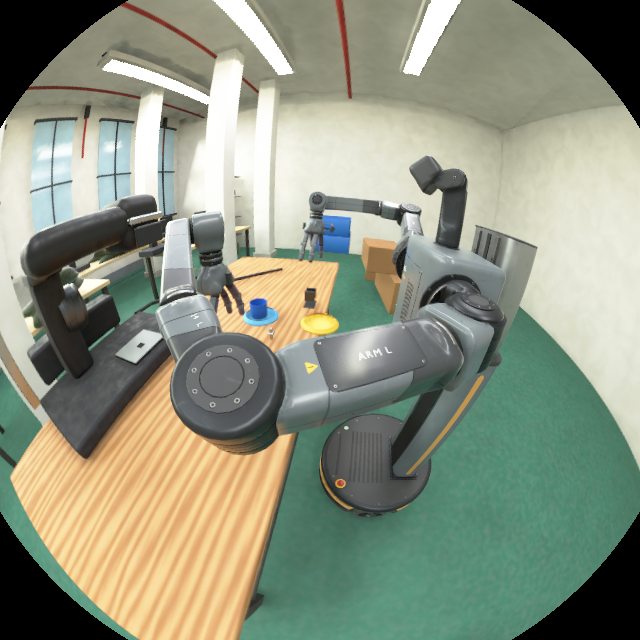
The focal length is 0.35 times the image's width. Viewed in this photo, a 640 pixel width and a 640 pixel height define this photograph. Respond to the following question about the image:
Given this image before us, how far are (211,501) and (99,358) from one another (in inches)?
30.25

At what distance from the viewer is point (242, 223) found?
557.6cm

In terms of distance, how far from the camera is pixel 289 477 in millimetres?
1071

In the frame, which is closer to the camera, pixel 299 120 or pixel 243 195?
pixel 299 120

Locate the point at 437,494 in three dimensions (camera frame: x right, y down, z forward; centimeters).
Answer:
(70.4, 104.5, 92.9)

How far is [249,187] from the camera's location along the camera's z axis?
5.040 m

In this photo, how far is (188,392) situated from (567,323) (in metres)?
4.734

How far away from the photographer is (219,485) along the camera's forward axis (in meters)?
0.399

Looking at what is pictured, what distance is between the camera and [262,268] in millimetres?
1758

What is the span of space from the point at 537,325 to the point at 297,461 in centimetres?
465.2

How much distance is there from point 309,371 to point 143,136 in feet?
17.454

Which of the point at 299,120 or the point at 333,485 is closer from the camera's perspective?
the point at 333,485

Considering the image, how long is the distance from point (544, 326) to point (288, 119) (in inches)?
286.85

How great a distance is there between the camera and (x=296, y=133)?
164.78 inches

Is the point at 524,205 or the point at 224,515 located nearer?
the point at 224,515

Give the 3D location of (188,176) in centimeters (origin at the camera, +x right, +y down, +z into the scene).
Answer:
(-392.4, -428.2, 494.5)

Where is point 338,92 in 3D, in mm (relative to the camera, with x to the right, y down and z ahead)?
(451, -5545, 3455)

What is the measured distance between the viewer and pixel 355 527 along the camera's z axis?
811 millimetres

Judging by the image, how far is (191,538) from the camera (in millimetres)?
262

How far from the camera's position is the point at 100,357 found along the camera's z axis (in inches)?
24.33

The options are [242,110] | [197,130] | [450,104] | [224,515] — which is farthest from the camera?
[197,130]

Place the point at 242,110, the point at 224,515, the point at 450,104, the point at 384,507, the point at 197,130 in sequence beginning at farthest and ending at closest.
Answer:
the point at 197,130 > the point at 242,110 > the point at 450,104 > the point at 384,507 > the point at 224,515

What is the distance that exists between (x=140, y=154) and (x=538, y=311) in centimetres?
834.7
